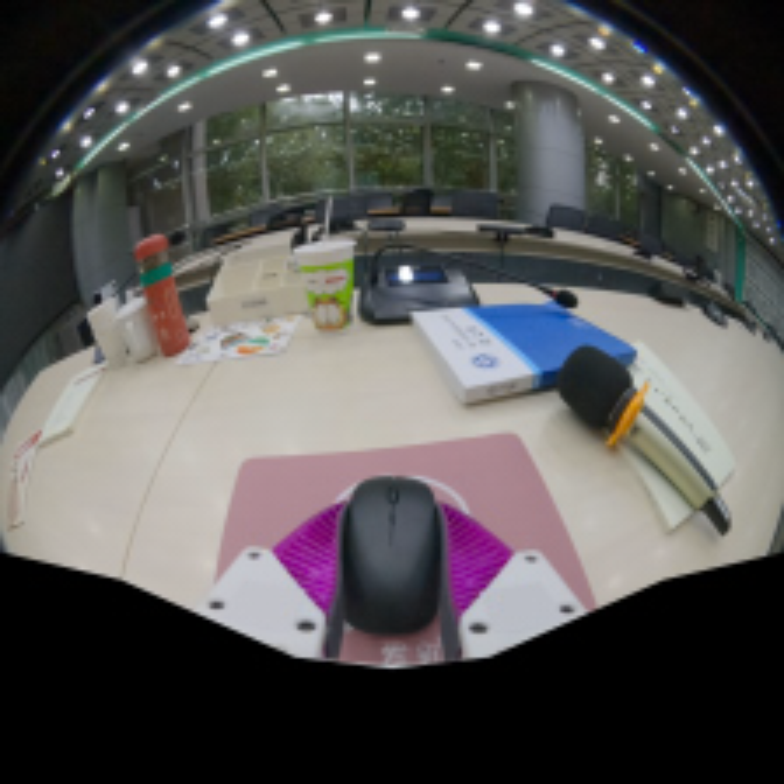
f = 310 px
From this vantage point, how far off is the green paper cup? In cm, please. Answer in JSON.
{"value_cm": 39.1}

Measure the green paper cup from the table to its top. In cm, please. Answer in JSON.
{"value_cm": 13.2}

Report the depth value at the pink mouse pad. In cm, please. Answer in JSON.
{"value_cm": 23.3}

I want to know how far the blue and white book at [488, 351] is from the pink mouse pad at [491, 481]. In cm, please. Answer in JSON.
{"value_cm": 17.1}

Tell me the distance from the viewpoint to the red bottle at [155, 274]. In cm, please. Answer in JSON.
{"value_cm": 36.7}

